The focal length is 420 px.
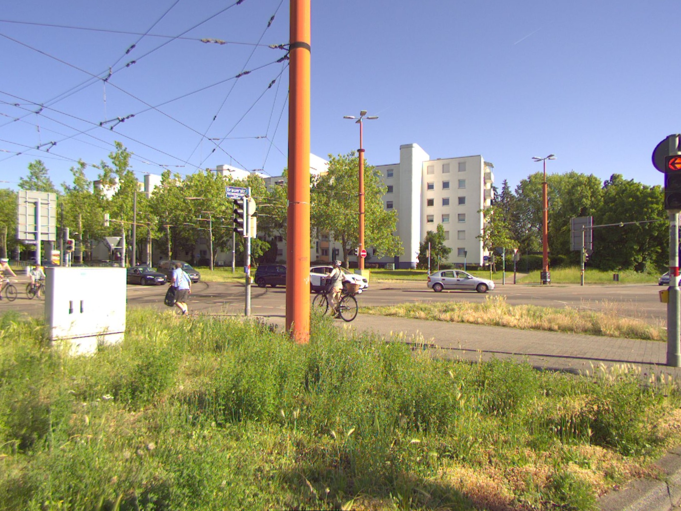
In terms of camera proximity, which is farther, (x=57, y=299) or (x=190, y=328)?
(x=190, y=328)

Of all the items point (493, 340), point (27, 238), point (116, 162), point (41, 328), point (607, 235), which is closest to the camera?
point (41, 328)

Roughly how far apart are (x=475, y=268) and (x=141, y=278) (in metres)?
46.0

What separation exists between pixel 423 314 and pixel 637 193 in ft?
208

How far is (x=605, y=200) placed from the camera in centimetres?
6540

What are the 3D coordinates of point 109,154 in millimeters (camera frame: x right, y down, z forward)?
(-24530, -10261, 43455)

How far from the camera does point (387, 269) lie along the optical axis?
63.6 metres

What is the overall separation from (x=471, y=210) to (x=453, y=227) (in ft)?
12.7

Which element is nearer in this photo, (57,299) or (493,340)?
(57,299)

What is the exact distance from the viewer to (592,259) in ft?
197

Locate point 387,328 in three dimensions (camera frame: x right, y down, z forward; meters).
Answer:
(1.06, 1.62, 9.73)

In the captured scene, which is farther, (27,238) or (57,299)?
(27,238)

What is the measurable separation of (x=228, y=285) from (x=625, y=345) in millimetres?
23836

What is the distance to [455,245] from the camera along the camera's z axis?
7219 cm

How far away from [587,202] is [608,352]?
67.8 metres

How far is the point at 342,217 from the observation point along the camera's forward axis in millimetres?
57721

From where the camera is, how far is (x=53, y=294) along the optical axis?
6.25 m

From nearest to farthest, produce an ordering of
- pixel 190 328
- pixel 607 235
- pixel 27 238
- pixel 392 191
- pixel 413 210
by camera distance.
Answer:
pixel 190 328 < pixel 27 238 < pixel 607 235 < pixel 413 210 < pixel 392 191

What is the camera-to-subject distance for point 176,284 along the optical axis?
12180 millimetres

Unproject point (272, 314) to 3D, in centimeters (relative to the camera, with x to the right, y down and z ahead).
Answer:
(-205, 168, 1241)

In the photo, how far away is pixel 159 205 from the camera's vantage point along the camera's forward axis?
5774 cm

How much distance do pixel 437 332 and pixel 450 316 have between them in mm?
3001

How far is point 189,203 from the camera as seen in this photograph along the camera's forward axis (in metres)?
58.9
